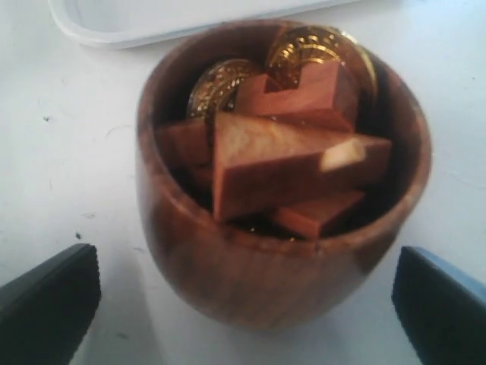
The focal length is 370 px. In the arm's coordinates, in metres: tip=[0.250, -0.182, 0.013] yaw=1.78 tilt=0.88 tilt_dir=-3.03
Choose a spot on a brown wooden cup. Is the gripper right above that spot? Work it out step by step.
Brown wooden cup: at (281, 229)
Going straight down, the gripper lands at: (247, 265)
Error right in the image ≈ 0.000 m
Error up in the image ≈ -0.005 m (measured parallel to the ground, though from here the point appears above the landing spot)
Image right, in the arm's axes = (cos(yaw), sin(yaw)) = (cos(1.78), sin(1.78)) = (-0.208, 0.978)
Image up, in the arm's axes = (-sin(yaw), cos(yaw)) = (-0.978, -0.208)
Move = error right · image right + error up · image up = 0.000 · (-0.208, 0.978) + (-0.005) · (-0.978, -0.208) = (0.005, 0.001) m
Goal = tip + move = (0.250, -0.182) + (0.005, 0.001) = (0.255, -0.181) m
Distance to move = √(0.005² + 0.001²) = 0.005 m
Lined up (within 0.02 m)? 0.005 < 0.02, so yes
